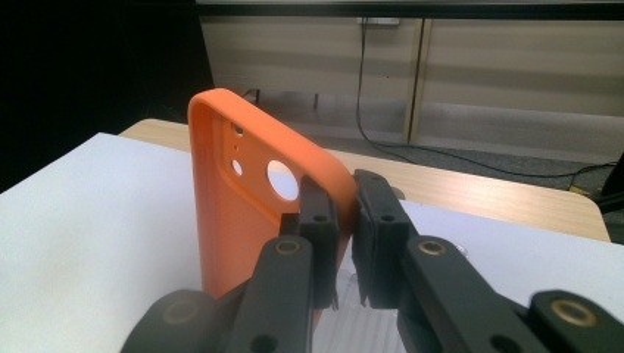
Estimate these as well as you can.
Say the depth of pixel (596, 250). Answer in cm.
32.3 centimeters.

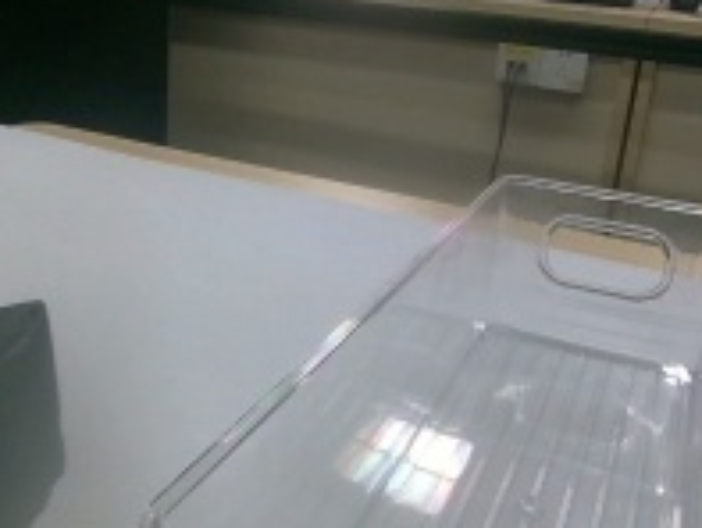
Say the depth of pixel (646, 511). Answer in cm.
24.5 centimeters.

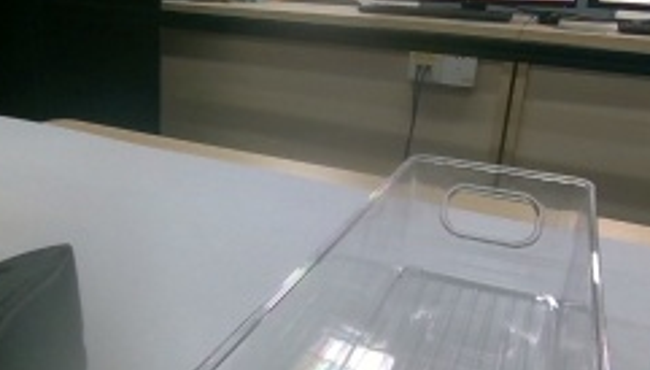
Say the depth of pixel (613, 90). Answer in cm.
139.2 centimeters.

